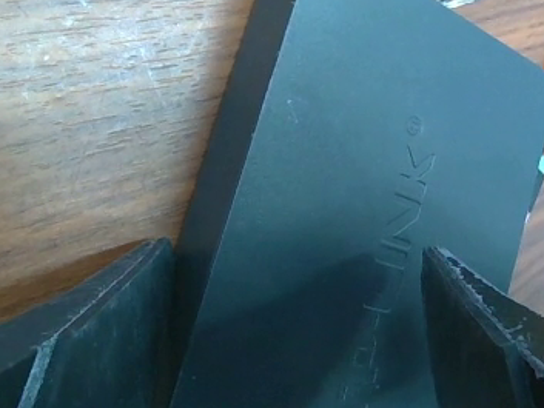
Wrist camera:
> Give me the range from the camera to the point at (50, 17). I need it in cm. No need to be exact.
roughly 14 cm
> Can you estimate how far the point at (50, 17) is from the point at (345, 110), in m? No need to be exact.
roughly 0.07 m
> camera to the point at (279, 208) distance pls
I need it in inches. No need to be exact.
roughly 5 in
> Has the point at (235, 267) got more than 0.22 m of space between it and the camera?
no
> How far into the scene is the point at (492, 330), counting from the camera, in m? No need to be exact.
roughly 0.09 m
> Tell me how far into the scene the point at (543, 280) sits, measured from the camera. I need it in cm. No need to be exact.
roughly 23 cm
